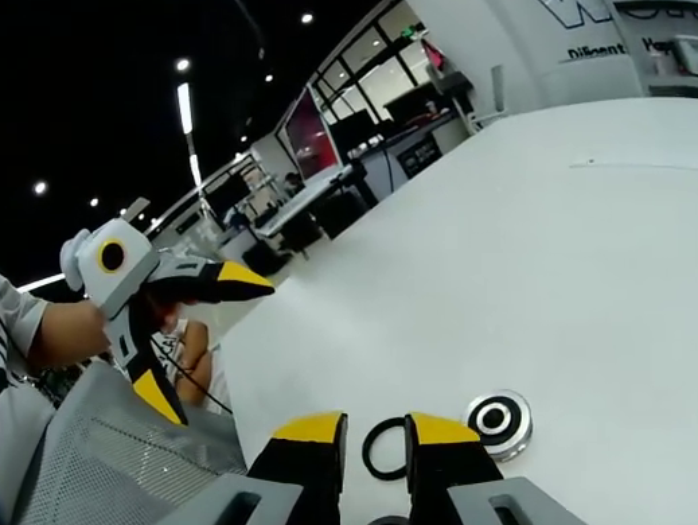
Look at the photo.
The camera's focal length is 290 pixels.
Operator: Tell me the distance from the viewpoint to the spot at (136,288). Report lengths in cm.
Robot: Somewhere near 20.6 centimetres.
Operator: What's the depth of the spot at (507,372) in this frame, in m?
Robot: 0.161 metres, roughly.
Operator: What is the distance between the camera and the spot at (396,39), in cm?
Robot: Estimated at 269.5 centimetres.
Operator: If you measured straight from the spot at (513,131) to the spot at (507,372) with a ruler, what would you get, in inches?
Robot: About 30.4 inches, straight-line.
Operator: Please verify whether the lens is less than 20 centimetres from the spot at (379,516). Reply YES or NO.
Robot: YES
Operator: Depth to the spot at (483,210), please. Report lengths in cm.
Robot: Depth: 37.2 centimetres.
